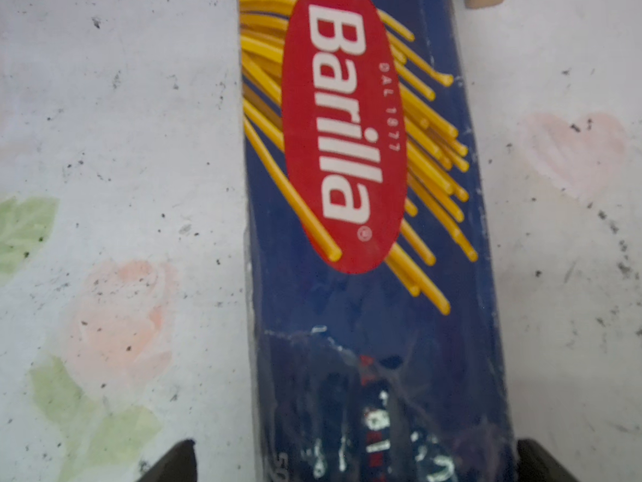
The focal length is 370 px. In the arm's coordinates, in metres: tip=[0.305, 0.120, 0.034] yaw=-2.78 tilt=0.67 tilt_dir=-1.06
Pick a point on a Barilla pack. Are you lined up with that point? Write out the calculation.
Barilla pack: at (384, 416)
Going straight down, the gripper lands at: (350, 462)
Offset right in the image ≈ 0.009 m
Offset up in the image ≈ 0.015 m
Image right, in the arm's axes = (cos(yaw), sin(yaw)) = (cos(-2.78), sin(-2.78)) = (-0.935, -0.354)
Image up, in the arm's axes = (-sin(yaw), cos(yaw)) = (0.354, -0.935)
Move = offset right · image right + offset up · image up = 0.009 · (-0.935, -0.354) + 0.015 · (0.354, -0.935) = (-0.003, -0.017) m
New position = tip + move = (0.305, 0.120) + (-0.003, -0.017) = (0.302, 0.103) m
Length of the move = √((-0.003)² + (-0.017)²) = 0.017 m
Lined up (within 0.02 m)? 0.017 < 0.02, so yes
